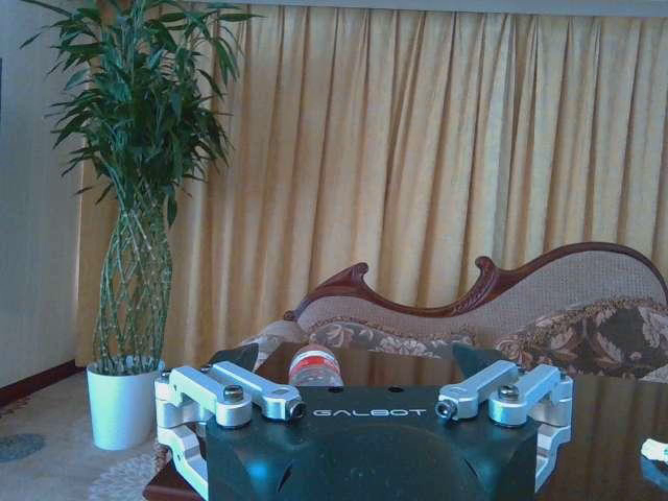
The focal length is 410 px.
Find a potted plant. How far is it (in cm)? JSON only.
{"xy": [136, 104], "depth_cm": 170.3}
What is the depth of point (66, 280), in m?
2.517
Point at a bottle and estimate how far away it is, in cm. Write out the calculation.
Location: (314, 365)
Opposite edges: (290, 364), (338, 365)
Size in pixels = √((338 − 290)² + (365 − 364)²) = 48 px
Real size ≈ 5.9 cm
Distance from the camera = focal length × real size ÷ size in pixels = 410 × 5.9 ÷ 48 = 50.4 cm
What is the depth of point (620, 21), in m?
2.311
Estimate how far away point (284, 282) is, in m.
2.519
